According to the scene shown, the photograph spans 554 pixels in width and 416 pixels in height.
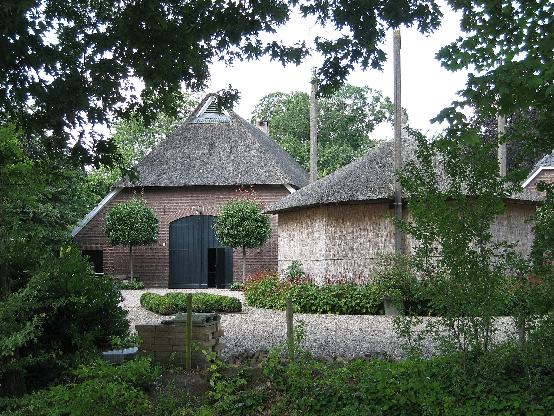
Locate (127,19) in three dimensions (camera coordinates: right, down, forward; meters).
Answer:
(-1.84, -2.32, 6.02)

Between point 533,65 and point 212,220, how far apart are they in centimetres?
1936

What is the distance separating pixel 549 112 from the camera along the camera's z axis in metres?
4.30

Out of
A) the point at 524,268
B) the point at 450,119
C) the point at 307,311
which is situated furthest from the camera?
the point at 307,311

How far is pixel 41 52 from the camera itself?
552 cm

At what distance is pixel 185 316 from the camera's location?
5980 mm

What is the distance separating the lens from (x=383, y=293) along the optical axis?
11039 millimetres

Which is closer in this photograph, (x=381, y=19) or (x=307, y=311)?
(x=381, y=19)

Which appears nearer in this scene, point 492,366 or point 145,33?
point 492,366

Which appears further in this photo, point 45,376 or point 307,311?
point 307,311

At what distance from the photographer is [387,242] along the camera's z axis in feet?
39.6

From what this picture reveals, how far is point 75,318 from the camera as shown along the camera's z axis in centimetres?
622

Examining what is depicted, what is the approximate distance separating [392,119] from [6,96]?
36.8m

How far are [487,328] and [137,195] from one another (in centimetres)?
1988

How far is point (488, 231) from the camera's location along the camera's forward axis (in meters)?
5.49

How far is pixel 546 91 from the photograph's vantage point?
308 cm

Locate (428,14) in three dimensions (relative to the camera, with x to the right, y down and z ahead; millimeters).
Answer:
(1952, -2492, 6301)

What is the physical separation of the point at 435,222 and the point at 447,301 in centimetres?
74

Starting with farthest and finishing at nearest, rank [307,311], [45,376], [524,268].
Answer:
[307,311] > [45,376] > [524,268]

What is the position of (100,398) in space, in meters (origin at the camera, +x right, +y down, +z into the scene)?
(-1.80, 1.95, 5.00)

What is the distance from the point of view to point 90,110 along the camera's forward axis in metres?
5.93

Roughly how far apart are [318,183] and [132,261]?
33.7 ft

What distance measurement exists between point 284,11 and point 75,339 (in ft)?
16.0
